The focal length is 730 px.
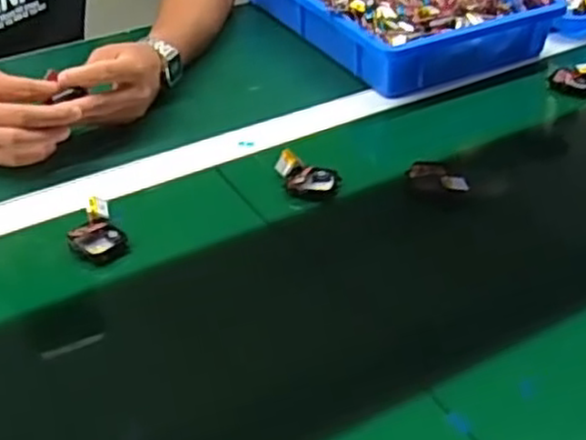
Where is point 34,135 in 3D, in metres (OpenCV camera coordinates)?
(-0.222, -0.072, 0.620)

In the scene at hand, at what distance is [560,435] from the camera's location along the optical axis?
1.469ft

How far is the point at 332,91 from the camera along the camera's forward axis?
2.573 ft

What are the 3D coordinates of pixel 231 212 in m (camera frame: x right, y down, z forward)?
(-0.054, -0.006, 0.630)

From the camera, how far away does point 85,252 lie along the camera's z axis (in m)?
0.570

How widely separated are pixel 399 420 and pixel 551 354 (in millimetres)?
119

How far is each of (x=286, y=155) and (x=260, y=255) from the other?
93 millimetres

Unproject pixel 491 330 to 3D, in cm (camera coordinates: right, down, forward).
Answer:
(35.3, 19.9, 131.3)

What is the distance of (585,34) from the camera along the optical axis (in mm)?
896

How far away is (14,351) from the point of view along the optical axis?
86.2 centimetres

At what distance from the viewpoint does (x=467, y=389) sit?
1.555ft

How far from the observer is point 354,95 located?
77.0cm

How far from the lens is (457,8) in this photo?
831mm

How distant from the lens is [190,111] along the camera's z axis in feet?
2.463

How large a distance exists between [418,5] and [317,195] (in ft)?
1.016
